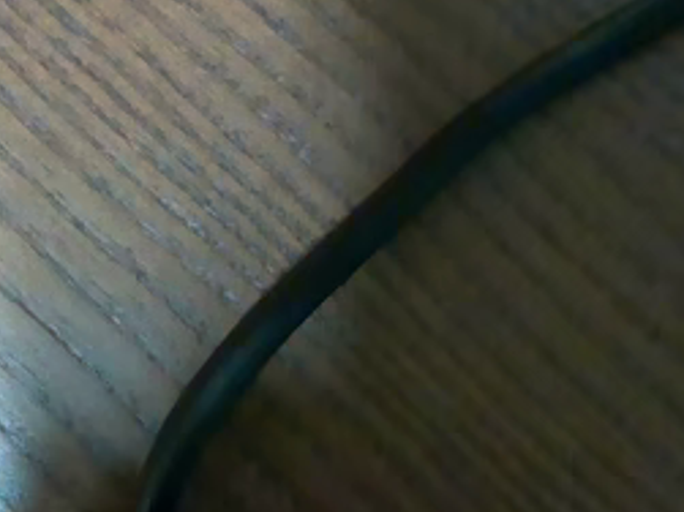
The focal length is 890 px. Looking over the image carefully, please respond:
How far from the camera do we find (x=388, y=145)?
0.10 m

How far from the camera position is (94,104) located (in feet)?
0.32

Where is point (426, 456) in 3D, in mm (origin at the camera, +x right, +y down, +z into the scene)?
(9, 22, 100)

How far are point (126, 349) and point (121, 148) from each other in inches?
0.90

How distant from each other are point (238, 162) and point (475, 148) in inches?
1.03

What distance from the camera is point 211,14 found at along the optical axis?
10.0 cm

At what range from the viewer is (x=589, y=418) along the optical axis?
103 mm

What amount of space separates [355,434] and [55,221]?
0.134ft

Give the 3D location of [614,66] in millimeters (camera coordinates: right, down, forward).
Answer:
(29, -21, 106)

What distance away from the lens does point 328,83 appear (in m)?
0.10

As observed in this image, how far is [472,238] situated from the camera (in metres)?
0.10

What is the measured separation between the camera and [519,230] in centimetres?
10.4

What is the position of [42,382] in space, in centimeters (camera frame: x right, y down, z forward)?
(-3.3, 1.4, 9.5)

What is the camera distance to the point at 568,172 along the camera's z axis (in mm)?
105

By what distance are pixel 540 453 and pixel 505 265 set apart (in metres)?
0.02

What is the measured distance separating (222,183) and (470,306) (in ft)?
0.10

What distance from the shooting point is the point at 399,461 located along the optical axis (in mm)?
100
